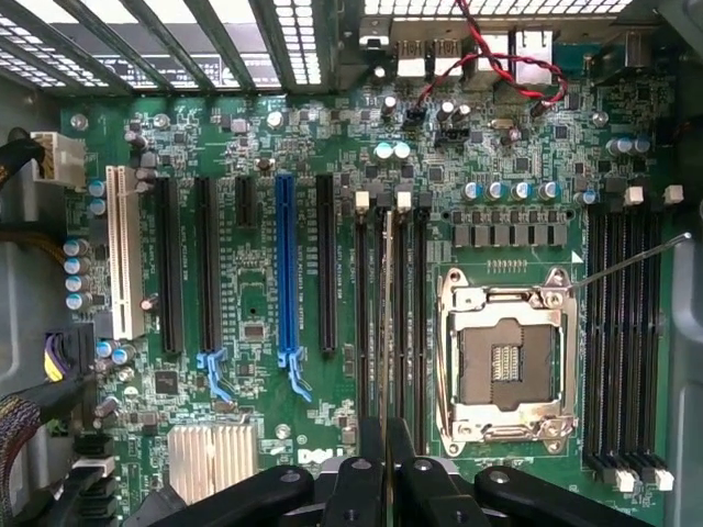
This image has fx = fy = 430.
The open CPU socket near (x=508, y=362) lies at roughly 23.5 cm from the camera.
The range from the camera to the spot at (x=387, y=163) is 22.9 cm.
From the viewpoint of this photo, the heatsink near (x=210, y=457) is 22.9 cm away.
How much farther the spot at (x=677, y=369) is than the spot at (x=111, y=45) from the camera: 6.5 cm.
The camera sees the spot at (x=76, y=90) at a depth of 21.5 cm.
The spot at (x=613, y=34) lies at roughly 20.4 cm from the camera.
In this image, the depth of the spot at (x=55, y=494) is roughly 23.0 cm.
